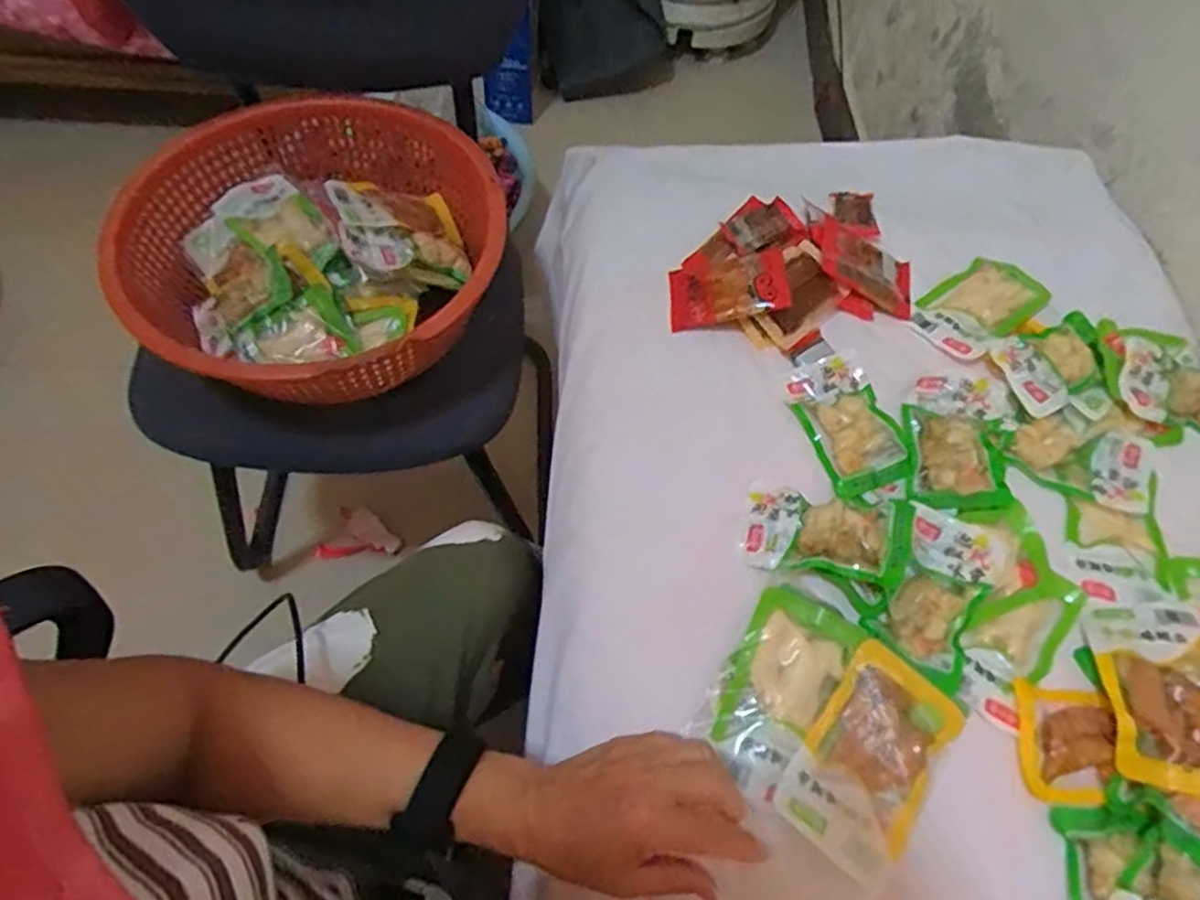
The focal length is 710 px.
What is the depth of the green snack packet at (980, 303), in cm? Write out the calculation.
Endpoints: (930, 342), (1023, 271)
True size ≈ 11.4 cm
Size in the image = √((1023 − 930)² + (342 − 271)²) = 117 px
Depth = focal length × true size / size in the image = 710 × 11.4 / 117 = 69.2 cm
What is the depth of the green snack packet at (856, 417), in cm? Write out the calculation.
Endpoints: (814, 362), (881, 487)
True size ≈ 12.2 cm
Size in the image = √((881 − 814)² + (487 − 362)²) = 142 px
Depth = focal length × true size / size in the image = 710 × 12.2 / 142 = 61.0 cm
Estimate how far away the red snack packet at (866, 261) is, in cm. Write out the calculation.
Endpoints: (809, 229), (910, 299)
True size ≈ 11.9 cm
Size in the image = √((910 − 809)² + (299 − 229)²) = 123 px
Depth = focal length × true size / size in the image = 710 × 11.9 / 123 = 68.7 cm
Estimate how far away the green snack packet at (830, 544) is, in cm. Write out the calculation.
Endpoints: (744, 528), (902, 547)
True size ≈ 12.2 cm
Size in the image = √((902 − 744)² + (547 − 528)²) = 159 px
Depth = focal length × true size / size in the image = 710 × 12.2 / 159 = 54.5 cm
